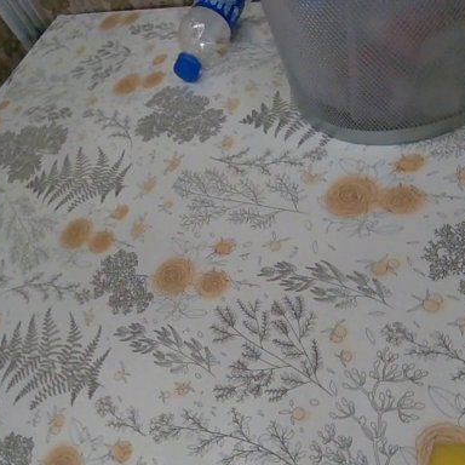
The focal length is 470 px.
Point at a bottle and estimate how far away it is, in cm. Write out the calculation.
Pixel: (208, 24)
Opposite edges: (181, 25), (222, 44)
Span in the image = sqrt((222 - 181)^2 + (44 - 25)^2) = 45 px
True span: about 5.4 cm
Distance from the camera = focal length * true span / span in the image = 470 * 5.4 / 45 = 56.4 cm
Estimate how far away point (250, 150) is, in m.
0.482
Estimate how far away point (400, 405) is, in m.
0.317
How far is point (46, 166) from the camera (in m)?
0.612
